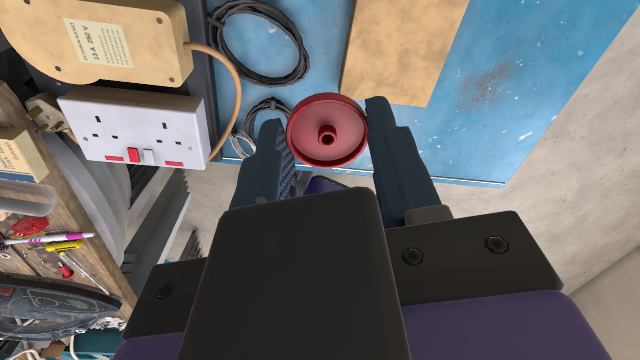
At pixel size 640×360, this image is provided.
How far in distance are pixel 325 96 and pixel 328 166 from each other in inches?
1.58

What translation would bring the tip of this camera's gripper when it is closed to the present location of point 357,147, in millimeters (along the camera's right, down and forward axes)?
(16, 8, 4)

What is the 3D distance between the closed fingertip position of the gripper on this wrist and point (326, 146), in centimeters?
0.9

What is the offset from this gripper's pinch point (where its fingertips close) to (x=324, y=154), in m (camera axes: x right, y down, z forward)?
(-0.001, 0.011, 0.008)

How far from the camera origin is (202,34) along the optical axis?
33.3 cm

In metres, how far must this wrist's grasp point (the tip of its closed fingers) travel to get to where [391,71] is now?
0.24

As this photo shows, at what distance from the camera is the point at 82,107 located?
0.33m

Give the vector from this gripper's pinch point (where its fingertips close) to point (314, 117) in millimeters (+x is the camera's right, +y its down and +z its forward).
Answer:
(-7, -6, -8)

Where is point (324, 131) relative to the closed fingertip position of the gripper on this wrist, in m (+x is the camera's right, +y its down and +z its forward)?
(-0.002, 0.002, -0.010)

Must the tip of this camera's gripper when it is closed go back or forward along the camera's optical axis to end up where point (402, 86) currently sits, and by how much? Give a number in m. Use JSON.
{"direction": "forward", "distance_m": 0.210}

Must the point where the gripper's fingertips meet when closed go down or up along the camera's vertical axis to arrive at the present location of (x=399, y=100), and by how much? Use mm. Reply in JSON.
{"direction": "up", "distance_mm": 74}

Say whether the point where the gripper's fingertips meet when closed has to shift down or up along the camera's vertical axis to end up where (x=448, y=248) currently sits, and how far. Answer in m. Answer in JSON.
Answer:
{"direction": "down", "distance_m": 0.040}

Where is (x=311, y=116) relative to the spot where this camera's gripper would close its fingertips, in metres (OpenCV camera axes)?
(-0.008, -0.006, -0.008)

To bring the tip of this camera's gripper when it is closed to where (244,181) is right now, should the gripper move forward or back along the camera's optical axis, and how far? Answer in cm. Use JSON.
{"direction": "back", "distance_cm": 3.9}

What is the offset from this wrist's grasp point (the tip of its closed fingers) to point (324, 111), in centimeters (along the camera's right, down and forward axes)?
(-0.2, -0.8, -1.0)

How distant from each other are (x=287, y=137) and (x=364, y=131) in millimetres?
39

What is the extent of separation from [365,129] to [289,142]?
1.51 inches

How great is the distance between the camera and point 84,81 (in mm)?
311

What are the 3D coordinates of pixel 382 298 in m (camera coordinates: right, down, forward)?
(0.008, 0.016, 0.040)

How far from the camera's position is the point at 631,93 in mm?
1003
